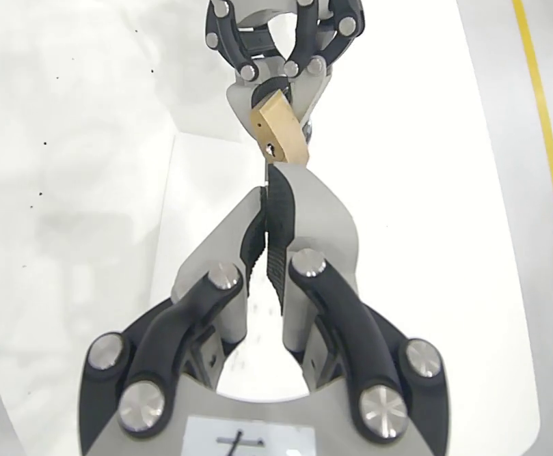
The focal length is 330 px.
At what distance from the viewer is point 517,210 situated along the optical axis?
162.7 cm

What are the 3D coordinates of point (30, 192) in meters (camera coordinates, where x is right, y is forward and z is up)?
(-0.201, 0.244, 0.027)

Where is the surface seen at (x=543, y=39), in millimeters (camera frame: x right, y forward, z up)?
(1492, 1694, 1033)

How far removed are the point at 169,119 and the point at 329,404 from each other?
27.1cm

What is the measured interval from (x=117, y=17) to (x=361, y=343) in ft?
1.045

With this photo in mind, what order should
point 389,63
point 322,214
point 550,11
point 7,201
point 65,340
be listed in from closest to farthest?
point 322,214
point 7,201
point 65,340
point 389,63
point 550,11

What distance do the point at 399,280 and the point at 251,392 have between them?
0.203 m

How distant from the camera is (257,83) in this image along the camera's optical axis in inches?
6.88

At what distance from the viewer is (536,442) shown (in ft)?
5.830

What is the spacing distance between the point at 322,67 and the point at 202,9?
194 mm

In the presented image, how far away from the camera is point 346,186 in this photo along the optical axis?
0.355 meters

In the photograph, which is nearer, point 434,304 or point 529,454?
point 434,304

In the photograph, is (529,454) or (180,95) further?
(529,454)

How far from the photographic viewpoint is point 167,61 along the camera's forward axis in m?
0.273

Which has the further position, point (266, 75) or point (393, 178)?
point (393, 178)

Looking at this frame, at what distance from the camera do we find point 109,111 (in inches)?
10.22

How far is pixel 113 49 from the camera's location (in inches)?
10.03

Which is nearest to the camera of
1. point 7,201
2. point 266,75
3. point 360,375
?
point 360,375

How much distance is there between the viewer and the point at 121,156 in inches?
10.52

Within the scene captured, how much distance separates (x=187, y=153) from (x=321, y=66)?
0.530 ft

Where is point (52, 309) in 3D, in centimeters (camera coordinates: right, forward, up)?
(-18.5, 25.9, -7.0)

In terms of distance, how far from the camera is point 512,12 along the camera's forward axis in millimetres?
1584

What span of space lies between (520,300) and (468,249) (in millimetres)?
131
